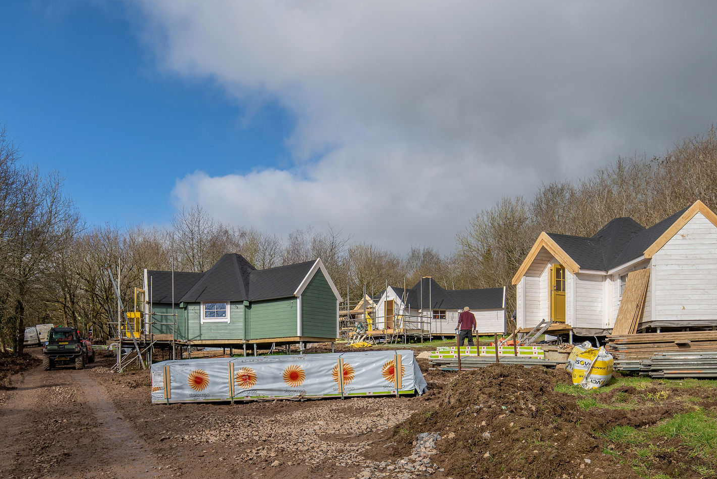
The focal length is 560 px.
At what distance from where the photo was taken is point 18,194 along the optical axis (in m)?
33.9

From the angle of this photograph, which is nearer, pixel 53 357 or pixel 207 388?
pixel 207 388

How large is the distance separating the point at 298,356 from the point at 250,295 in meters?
12.4

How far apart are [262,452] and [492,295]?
124 feet

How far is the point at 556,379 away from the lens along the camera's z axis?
15.0 meters

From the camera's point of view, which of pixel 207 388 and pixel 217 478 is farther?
pixel 207 388

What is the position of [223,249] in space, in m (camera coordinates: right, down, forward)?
(-13.36, 1.04, 54.74)

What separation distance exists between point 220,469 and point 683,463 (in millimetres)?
6305

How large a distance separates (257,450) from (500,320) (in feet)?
120

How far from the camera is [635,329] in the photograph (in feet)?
66.4

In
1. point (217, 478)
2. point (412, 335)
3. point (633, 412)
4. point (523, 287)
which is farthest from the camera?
point (412, 335)

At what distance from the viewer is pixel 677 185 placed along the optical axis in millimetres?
38713

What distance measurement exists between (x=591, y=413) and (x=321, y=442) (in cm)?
471

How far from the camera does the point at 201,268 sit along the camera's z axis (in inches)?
1947

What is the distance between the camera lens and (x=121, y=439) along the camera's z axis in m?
10.9

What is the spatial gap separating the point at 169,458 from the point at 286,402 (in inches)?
250

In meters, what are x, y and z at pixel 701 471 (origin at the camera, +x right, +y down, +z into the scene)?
(3.92, 2.67, 6.75)

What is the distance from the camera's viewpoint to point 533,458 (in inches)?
285

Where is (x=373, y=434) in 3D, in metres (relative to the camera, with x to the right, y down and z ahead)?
(0.27, 3.76, 10.82)

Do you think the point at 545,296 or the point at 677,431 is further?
the point at 545,296

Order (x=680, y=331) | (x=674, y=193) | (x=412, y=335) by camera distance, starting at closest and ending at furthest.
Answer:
(x=680, y=331) → (x=674, y=193) → (x=412, y=335)

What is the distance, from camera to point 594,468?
695 centimetres

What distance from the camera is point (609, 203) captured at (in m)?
45.1
